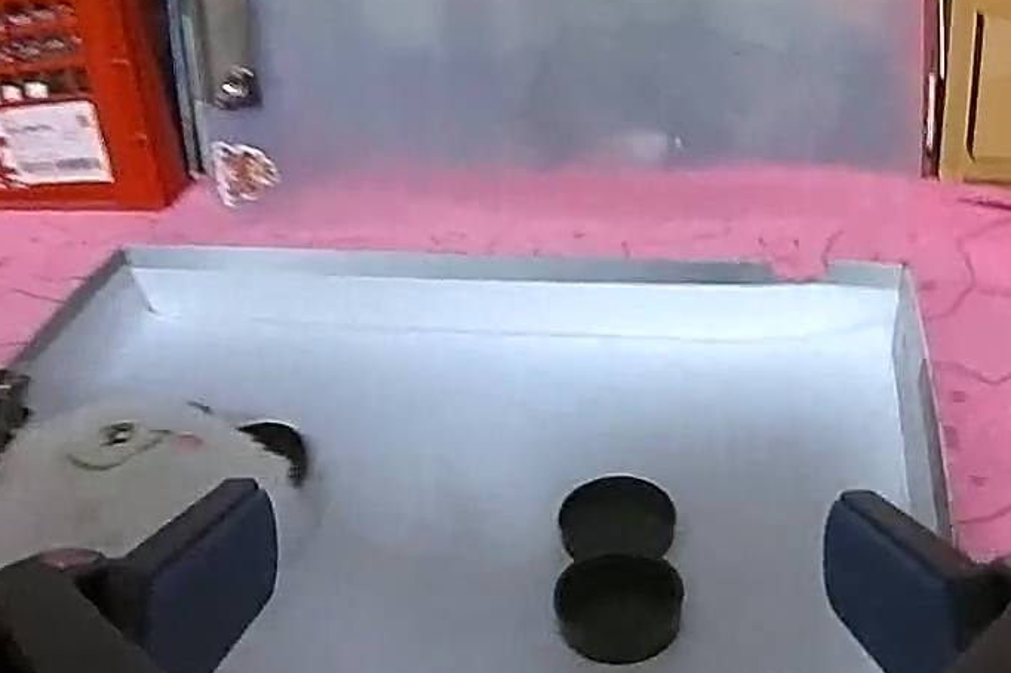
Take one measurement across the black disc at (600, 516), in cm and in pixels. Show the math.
Real size ≈ 3.3 cm
Opposite edges: (557, 518), (676, 515)
Apparent size = √((676 - 557)² + (518 - 515)²) = 119 px
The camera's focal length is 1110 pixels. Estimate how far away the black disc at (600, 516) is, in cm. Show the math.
Distance from the camera = focal length × real size / apparent size = 1110 × 3.3 / 119 = 30.8 cm
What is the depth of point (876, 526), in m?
0.12
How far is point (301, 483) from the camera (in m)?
0.33
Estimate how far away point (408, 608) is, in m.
0.29
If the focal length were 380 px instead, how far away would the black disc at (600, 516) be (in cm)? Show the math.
Distance from the camera = focal length × real size / apparent size = 380 × 3.3 / 119 = 10.5 cm
